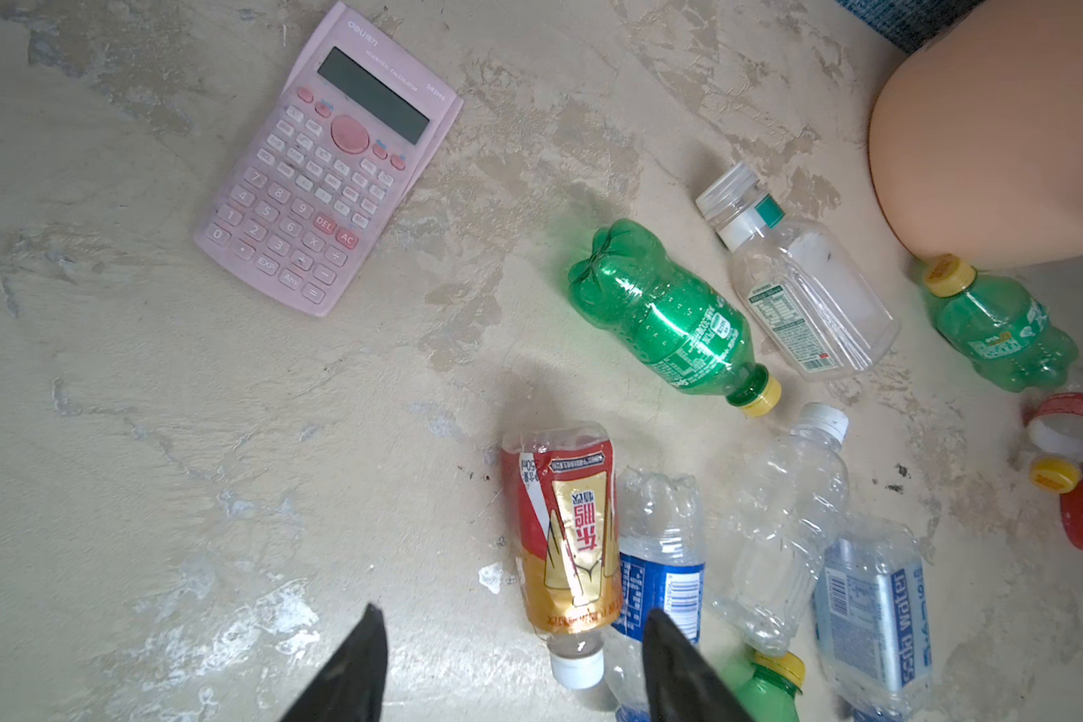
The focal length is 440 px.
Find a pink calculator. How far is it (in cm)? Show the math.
Position in the image: (353, 132)
Endpoints: (249, 284), (402, 49)
Size in the image = √((402 − 249)² + (284 − 49)²) = 280 px
Actual size ≈ 15.3 cm
Distance = focal length × actual size / size in the image = 440 × 15.3 / 280 = 24.0 cm
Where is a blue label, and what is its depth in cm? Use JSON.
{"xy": [657, 585], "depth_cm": 24.3}
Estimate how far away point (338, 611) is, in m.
0.238
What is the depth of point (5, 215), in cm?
20.5
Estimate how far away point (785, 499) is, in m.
0.288
